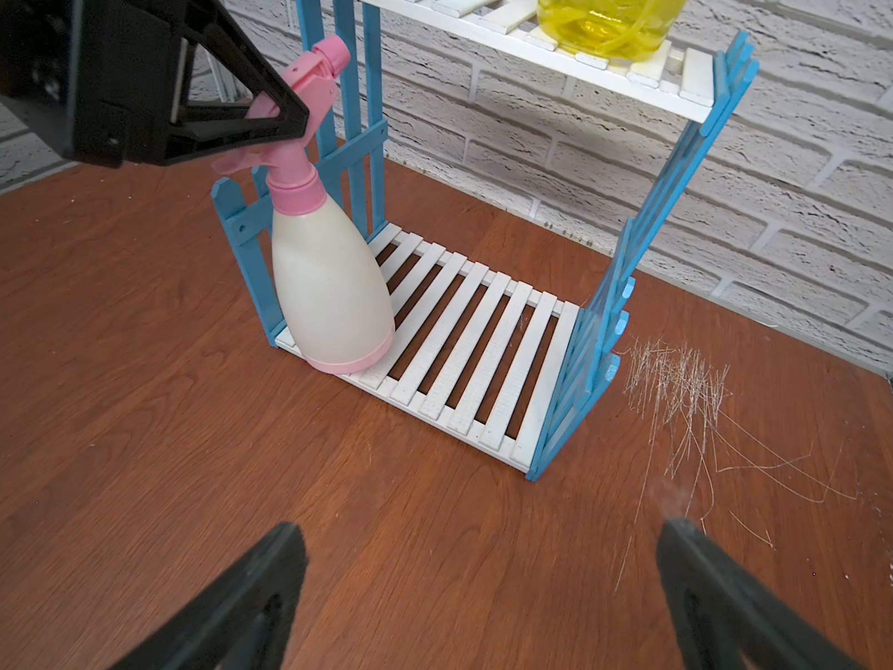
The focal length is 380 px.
### From the viewpoint of someone standing in front of the camera but facing toward the lens, on which side, right or left, does the cream-white bottle at (326, 273) sit relative to the yellow bottle at (609, 29)?
a: right
b: left
a

### Scanning the photo bottom row first and moving up, which gets encountered earlier, the yellow bottle at (609, 29) or the cream-white bottle at (326, 273)?
a: the yellow bottle
b: the cream-white bottle
b

### If the yellow bottle at (609, 29) slid sideways at a constant speed, which way, left or right, would get it out of the photo sooner?
a: right
b: left
a

